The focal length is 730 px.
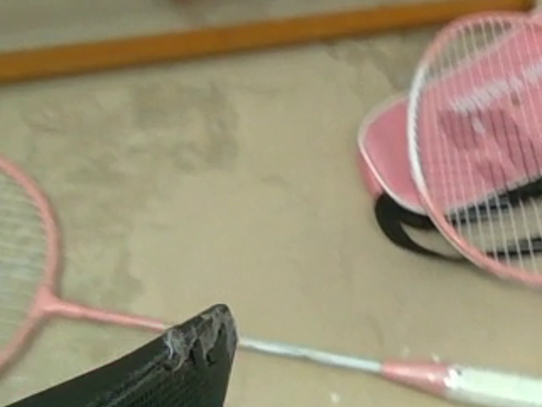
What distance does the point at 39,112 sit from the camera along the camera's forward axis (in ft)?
1.845

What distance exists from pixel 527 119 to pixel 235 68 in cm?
23.0

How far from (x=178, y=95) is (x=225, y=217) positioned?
0.354 ft

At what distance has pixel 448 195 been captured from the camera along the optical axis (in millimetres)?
505

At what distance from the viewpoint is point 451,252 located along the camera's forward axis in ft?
1.673

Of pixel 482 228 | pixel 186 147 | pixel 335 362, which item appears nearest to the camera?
pixel 335 362

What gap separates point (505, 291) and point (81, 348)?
0.277 meters

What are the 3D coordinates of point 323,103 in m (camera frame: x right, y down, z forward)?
(0.042, -0.077, 0.572)

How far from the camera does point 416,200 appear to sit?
504mm

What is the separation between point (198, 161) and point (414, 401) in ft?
0.744

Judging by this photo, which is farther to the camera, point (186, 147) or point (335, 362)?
point (186, 147)

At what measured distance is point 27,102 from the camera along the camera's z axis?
56.6 cm

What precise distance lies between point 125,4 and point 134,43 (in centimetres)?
5.7

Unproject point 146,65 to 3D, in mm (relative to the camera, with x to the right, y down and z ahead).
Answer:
(-89, -104, 583)

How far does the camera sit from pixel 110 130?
556mm

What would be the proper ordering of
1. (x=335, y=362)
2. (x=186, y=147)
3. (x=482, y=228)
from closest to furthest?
1. (x=335, y=362)
2. (x=482, y=228)
3. (x=186, y=147)

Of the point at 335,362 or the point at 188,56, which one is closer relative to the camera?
the point at 335,362

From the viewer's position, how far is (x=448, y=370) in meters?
0.451

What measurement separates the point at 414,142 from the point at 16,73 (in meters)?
0.280

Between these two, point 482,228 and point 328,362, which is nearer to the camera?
point 328,362

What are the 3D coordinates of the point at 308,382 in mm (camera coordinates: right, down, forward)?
(25, 113, 468)

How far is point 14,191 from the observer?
1.738 ft

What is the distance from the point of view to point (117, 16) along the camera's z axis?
1.985 ft
